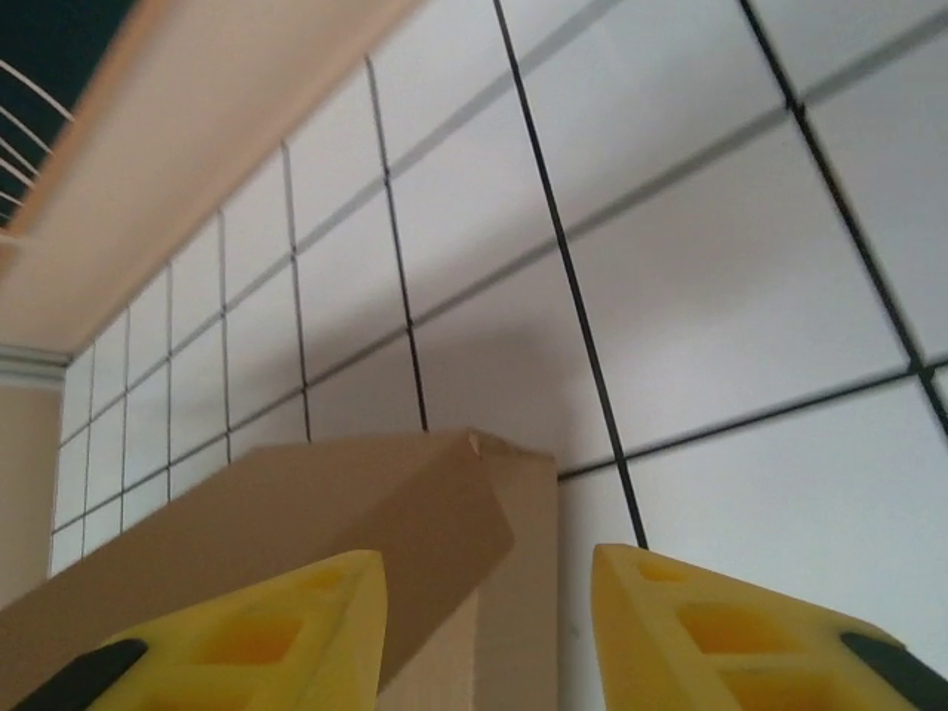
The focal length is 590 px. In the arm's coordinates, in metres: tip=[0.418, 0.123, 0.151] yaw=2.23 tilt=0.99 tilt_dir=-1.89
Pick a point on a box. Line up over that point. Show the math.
Box: pixel (455, 507)
Spot straight below the gripper: (754, 555)
Gap right in the image ≈ -0.061 m
Gap up in the image ≈ 0.017 m
Image right, in the arm's axes = (cos(yaw), sin(yaw)) = (cos(2.23), sin(2.23)) = (-0.612, 0.790)
Image up, in the arm's axes = (-sin(yaw), cos(yaw)) = (-0.790, -0.612)
Move = gap right × image right + gap up × image up = -0.061 × (-0.612, 0.790) + 0.017 × (-0.790, -0.612) = (0.024, -0.059) m
Target = tip + move = (0.418, 0.123) + (0.024, -0.059) = (0.442, 0.064) m
Length of the move = √(0.024² + (-0.059)²) = 0.064 m
Already lined up (within 0.02 m)? 0.064 ≥ 0.02, so no
